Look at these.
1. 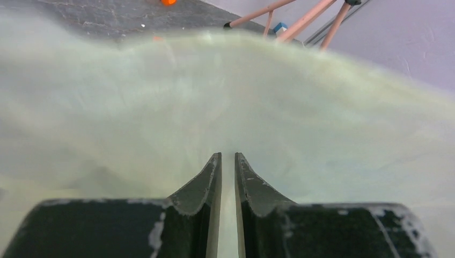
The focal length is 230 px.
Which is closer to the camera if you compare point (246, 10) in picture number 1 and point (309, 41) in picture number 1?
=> point (246, 10) in picture number 1
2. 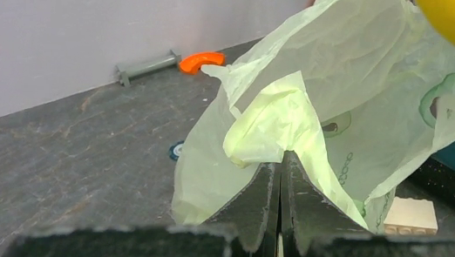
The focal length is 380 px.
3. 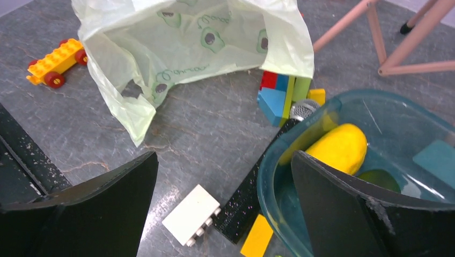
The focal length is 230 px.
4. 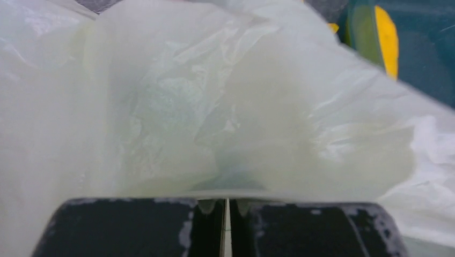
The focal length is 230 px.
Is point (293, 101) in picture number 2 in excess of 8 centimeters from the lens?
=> yes
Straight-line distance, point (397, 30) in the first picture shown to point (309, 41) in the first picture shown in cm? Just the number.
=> 29.7
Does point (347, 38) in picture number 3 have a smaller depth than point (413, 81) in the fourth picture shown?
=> no
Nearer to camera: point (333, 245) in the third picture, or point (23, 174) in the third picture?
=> point (333, 245) in the third picture
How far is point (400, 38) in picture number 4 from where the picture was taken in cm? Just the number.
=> 37.0
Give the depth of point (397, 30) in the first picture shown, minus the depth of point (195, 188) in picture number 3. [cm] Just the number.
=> 40.3
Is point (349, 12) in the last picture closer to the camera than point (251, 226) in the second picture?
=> no
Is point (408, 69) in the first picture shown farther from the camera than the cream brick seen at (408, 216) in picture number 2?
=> yes
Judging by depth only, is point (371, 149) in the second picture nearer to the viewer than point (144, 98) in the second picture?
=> yes
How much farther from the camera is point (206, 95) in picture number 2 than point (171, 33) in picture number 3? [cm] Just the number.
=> 36.8
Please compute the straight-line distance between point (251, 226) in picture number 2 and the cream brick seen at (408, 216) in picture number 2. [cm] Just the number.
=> 38.2
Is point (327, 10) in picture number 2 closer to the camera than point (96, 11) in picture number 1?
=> yes
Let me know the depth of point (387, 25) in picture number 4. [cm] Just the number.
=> 28.4
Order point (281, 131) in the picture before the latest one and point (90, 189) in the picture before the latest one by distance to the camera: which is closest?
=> point (90, 189) in the picture before the latest one
